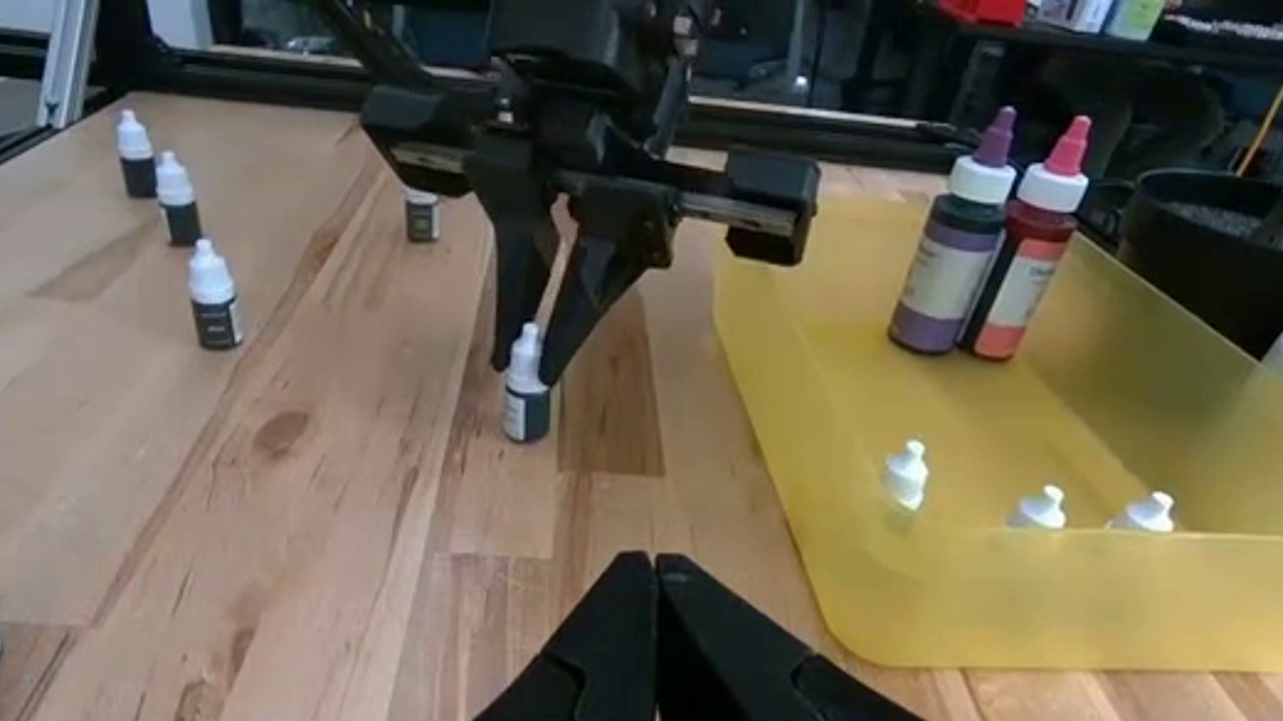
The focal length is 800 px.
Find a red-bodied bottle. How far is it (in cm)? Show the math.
Position in the image: (1039, 233)
Endpoints: (990, 357), (1079, 116)
Size in pixels = sqrt((1079 - 990)^2 + (357 - 116)^2) = 257 px
True size: about 12.5 cm
Depth = focal length * true size / size in pixels = 800 * 12.5 / 257 = 38.9 cm
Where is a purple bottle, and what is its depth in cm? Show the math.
Position in the image: (961, 235)
Endpoints: (920, 352), (1007, 108)
Size in pixels = sqrt((1007 - 920)^2 + (352 - 108)^2) = 259 px
True size: about 12.3 cm
Depth = focal length * true size / size in pixels = 800 * 12.3 / 259 = 38.0 cm
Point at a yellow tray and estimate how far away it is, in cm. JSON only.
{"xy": [1131, 408], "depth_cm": 36.2}
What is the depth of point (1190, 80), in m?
2.378
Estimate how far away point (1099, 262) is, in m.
0.381
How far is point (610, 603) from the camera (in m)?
0.086
